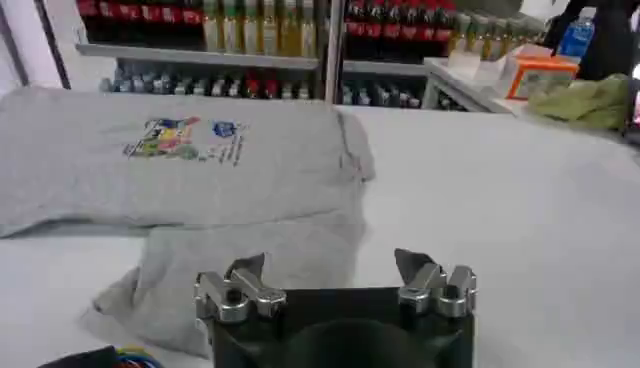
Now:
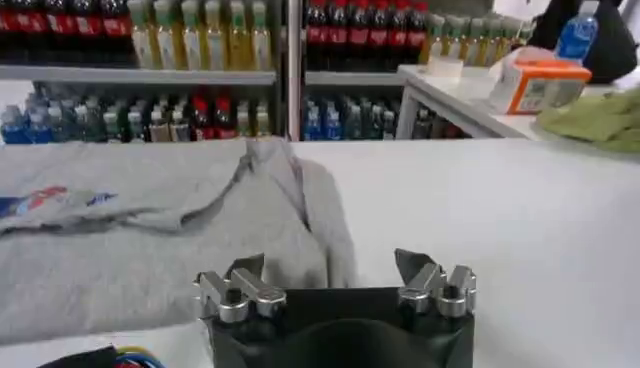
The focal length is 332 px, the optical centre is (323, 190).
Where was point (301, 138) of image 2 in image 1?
hidden
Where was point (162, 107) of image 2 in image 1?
[220, 85]
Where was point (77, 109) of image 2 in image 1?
[155, 83]
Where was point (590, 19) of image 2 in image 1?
[588, 23]
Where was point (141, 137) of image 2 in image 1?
hidden
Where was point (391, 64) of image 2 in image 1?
[419, 57]
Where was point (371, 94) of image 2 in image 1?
[400, 83]
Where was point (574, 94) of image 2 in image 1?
[563, 84]
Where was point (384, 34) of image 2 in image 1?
[414, 29]
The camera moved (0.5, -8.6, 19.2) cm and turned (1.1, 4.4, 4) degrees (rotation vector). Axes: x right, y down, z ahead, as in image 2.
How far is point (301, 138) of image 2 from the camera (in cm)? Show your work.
Match in image 1: hidden, so can't triangulate
Depth ≈ 118.3 cm
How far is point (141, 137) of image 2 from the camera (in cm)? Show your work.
Match in image 1: hidden, so can't triangulate
Depth ≈ 115.2 cm
